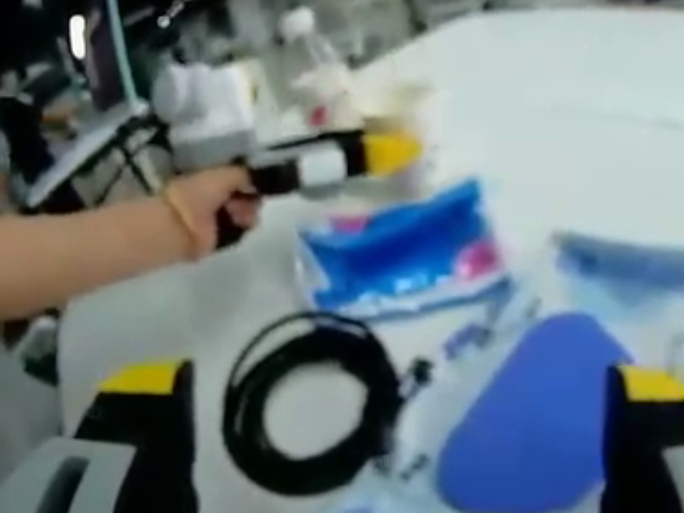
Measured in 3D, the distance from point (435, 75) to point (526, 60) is 15 cm.
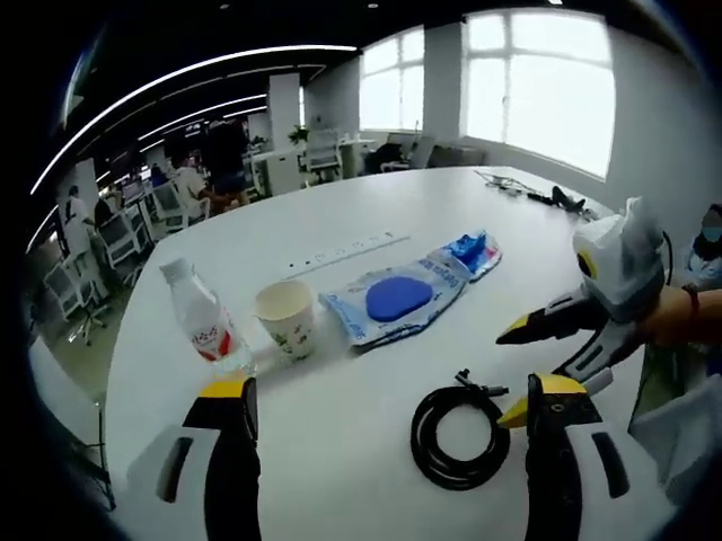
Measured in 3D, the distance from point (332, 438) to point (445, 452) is 11 cm.
